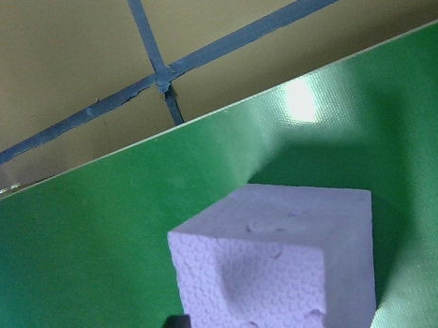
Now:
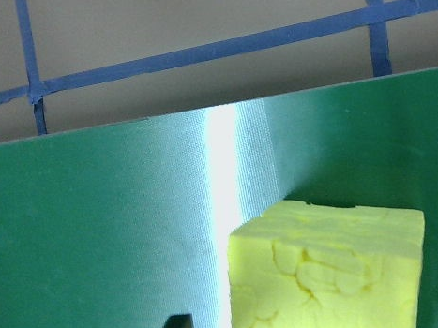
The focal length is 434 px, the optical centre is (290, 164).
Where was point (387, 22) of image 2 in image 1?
out of view
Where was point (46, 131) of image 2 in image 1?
[182, 117]
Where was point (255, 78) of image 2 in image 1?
[413, 0]
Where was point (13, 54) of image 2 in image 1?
[132, 44]
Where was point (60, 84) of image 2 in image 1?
[187, 64]
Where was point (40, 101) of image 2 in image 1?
[170, 87]
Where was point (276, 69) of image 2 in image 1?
out of view
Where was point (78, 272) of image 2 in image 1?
hidden
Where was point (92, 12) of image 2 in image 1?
out of view
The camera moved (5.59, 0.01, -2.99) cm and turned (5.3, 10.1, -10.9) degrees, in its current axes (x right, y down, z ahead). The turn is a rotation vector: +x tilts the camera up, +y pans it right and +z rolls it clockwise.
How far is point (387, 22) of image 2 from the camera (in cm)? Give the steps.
Match in image 1: out of view, so can't triangulate
Depth by eye ≈ 23.2 cm
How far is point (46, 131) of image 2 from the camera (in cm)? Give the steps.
Match in image 1: (182, 117)
Lens distortion: small
Without the rotation = (182, 117) rotated by (-5.3, -10.1, 10.9) degrees = (106, 127)
Shift in x = 106 - 46 = 60 px
Pixels from centre = 106 - 290 = -184 px
Depth = (focal length × move right - pixels from centre × move ahead) / shift = (434 × 5.59 - (-184) × (-2.99)) / 60 = (2426.06 - 550.16) / 60 = 1875.9 / 60 = 31.3 cm
